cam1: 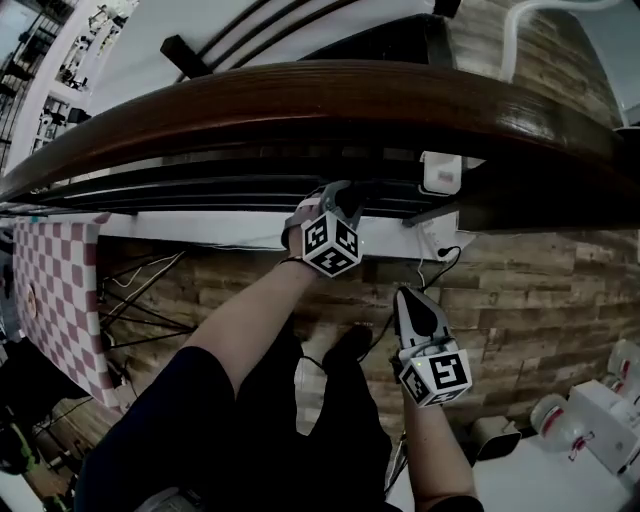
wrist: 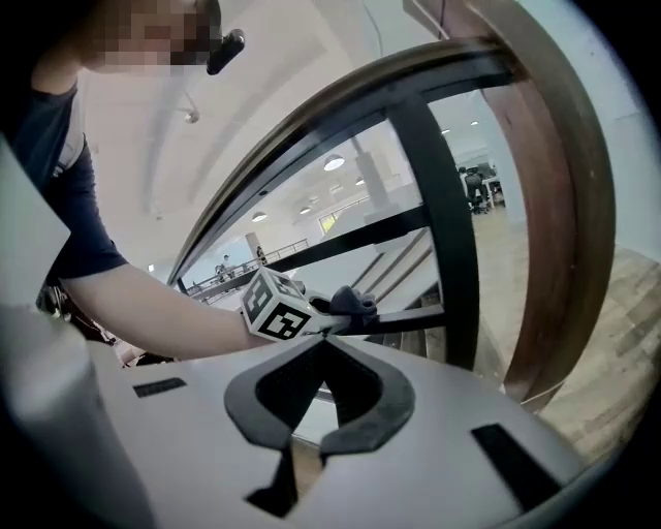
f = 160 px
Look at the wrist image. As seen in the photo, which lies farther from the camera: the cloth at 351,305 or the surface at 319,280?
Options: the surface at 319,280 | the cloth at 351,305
the surface at 319,280
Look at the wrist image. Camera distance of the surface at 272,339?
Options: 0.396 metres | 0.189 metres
0.189 metres
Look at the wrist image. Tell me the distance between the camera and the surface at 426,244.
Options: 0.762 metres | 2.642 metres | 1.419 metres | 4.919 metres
1.419 metres
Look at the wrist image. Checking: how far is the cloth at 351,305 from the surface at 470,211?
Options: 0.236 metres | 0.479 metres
0.236 metres
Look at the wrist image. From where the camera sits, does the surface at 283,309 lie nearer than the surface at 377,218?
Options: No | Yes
Yes
